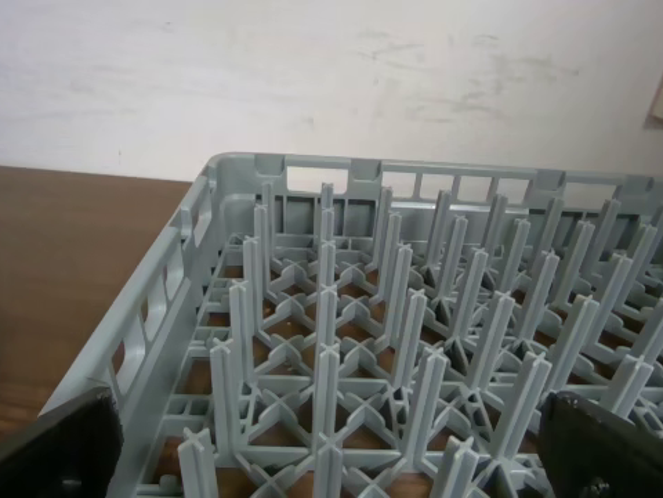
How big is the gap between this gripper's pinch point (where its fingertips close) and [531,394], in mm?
176

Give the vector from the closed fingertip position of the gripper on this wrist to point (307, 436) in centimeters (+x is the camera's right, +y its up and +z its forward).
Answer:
(-1.4, -7.7, 17.2)

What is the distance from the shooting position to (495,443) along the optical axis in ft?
0.846

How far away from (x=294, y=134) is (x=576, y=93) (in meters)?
0.356

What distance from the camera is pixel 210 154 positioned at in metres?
0.616

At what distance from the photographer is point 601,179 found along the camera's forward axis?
0.467m

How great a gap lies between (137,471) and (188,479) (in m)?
0.077

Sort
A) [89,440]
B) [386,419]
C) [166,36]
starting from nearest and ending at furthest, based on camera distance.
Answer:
1. [89,440]
2. [386,419]
3. [166,36]

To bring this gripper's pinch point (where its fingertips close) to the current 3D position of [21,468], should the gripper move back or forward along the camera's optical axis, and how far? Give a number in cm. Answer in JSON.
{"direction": "back", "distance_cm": 3.0}

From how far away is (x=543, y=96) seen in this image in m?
0.552

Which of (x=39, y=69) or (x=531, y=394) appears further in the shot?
(x=39, y=69)

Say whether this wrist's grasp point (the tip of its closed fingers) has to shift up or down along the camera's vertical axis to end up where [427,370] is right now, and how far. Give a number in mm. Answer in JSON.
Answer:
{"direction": "down", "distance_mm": 25}

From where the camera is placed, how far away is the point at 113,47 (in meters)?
0.558

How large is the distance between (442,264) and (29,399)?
326 millimetres

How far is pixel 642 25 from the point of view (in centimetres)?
50.6

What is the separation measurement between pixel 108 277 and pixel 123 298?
0.705ft

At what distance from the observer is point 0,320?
364 millimetres

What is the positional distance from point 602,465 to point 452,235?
31.3cm

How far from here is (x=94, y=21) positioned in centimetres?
54.5

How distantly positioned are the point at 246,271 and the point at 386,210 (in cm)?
16.7

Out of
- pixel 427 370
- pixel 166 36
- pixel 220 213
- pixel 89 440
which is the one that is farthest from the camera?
pixel 166 36

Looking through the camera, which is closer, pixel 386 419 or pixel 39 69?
pixel 386 419

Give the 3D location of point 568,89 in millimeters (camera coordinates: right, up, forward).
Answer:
(291, 196, 546)

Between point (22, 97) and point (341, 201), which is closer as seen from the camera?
point (341, 201)

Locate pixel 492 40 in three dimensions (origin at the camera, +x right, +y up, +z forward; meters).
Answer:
(0.190, 0.246, 0.526)

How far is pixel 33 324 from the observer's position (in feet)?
1.190

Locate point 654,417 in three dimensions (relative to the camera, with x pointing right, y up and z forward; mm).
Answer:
(214, -111, 295)
